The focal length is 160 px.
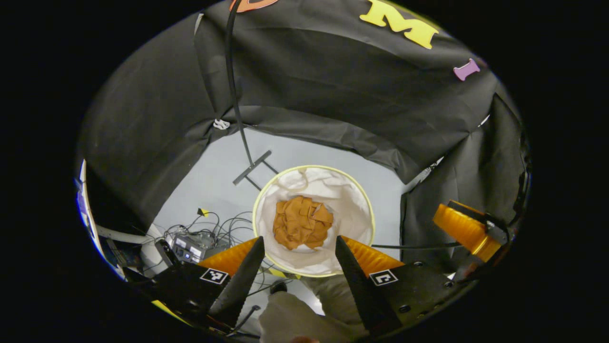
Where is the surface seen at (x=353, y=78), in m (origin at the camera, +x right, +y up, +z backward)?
(0.228, 0.489, -0.538)

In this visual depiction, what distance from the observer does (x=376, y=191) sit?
106.5 cm

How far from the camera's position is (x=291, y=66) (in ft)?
1.786

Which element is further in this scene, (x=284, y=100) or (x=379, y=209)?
(x=379, y=209)

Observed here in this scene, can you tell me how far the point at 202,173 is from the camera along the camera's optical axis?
2.894 ft

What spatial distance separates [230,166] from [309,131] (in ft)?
1.934

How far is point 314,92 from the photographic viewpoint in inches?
26.52

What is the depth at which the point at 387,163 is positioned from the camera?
106.4 cm

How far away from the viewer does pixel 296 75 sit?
0.592 meters

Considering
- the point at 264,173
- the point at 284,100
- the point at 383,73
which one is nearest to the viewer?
the point at 383,73

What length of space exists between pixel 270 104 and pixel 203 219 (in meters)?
0.901

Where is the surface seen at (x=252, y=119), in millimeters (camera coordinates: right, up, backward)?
(-354, 425, -955)

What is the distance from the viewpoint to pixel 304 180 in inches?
20.41

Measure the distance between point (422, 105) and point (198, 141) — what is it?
55.36 inches

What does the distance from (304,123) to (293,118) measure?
7.7cm

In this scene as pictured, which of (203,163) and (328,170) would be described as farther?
(203,163)

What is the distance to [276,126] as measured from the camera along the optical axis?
38.60 inches
